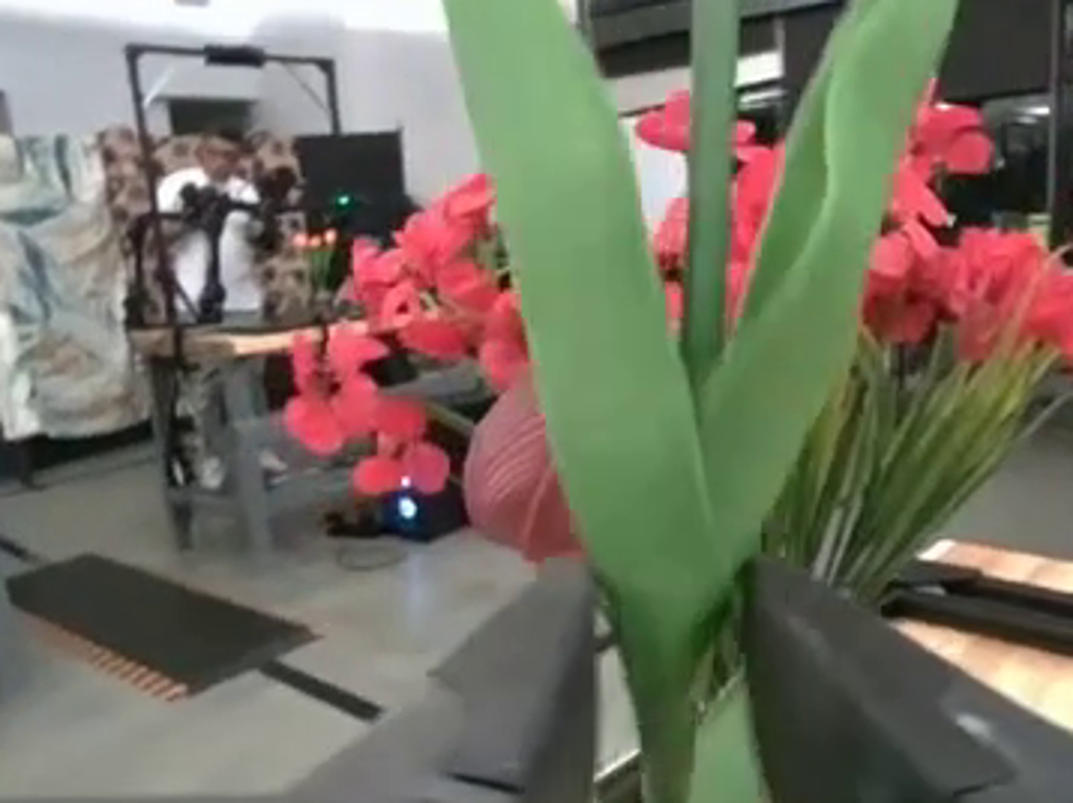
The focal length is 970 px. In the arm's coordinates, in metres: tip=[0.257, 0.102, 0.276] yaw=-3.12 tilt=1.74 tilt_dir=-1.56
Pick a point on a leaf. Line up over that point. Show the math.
Leaf: pixel (792, 340)
Spot straight below the gripper: (669, 604)
Gap right in the picture ≈ 0.013 m
Gap up in the picture ≈ -0.003 m
Picture right, in the arm's axes = (cos(yaw), sin(yaw)) = (cos(-3.12), sin(-3.12)) = (-1.000, -0.022)
Picture up, in the arm's axes = (-sin(yaw), cos(yaw)) = (0.022, -1.000)
Move = gap right · picture right + gap up · picture up = 0.013 · (-1.000, -0.022) + (-0.003) · (0.022, -1.000) = (-0.013, 0.003) m
Target = tip + move = (0.257, 0.102) + (-0.013, 0.003) = (0.244, 0.105) m
Length of the move = √((-0.013)² + 0.003²) = 0.013 m
Lined up before moving (within 0.02 m)? 0.013 < 0.02, so yes
